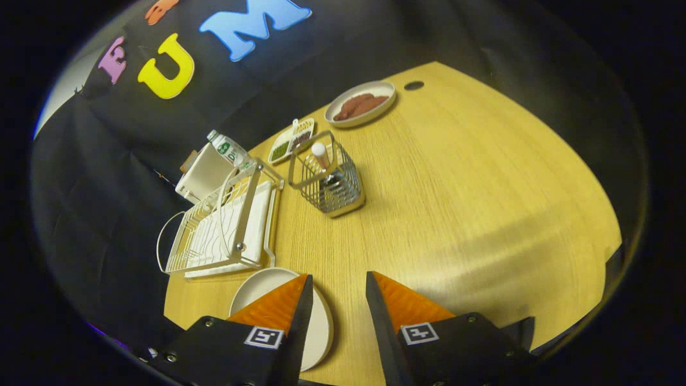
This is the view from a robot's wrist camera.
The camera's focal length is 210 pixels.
distance camera to the pale round plate at (x=257, y=288) (centimeters): 29.3
the white box at (x=206, y=172)/pixel (x=231, y=118) closer to camera: white box at (x=206, y=172)
viewer distance to the plastic bottle at (x=228, y=146) (centimeters): 53.6
pixel (x=248, y=263) camera distance (centimeters): 30.7
